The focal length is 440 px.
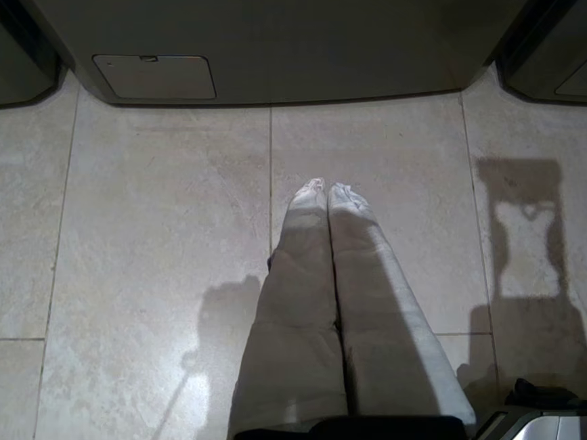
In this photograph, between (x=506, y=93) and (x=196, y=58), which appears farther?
(x=506, y=93)

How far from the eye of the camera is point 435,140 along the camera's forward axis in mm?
755

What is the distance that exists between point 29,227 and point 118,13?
0.370 metres

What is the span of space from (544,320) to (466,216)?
19.4cm

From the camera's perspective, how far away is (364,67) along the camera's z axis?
66.4 centimetres

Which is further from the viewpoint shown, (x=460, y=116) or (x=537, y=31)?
(x=460, y=116)

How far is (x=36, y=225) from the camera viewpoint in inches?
27.38

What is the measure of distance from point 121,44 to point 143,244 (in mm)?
292

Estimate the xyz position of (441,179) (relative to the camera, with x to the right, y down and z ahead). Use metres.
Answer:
(0.242, -0.068, 0.736)

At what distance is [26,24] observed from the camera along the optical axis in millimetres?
639

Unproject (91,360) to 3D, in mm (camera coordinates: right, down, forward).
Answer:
(-298, 207, 646)

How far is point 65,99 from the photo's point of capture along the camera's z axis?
2.472 feet

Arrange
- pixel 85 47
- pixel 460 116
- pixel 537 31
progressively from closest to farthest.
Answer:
pixel 85 47 → pixel 537 31 → pixel 460 116

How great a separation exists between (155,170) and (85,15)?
0.256 m

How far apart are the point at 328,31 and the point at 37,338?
607 mm

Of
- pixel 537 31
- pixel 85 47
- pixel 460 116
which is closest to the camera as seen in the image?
pixel 85 47

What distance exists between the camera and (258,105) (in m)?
0.760

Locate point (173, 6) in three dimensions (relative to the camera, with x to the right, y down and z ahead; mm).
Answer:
(-142, -252, 524)

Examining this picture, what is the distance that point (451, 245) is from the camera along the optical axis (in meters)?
0.706

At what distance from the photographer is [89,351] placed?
650mm

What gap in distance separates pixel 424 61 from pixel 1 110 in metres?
0.695

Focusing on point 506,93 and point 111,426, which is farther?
point 506,93

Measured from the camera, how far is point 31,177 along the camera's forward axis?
71.5 centimetres
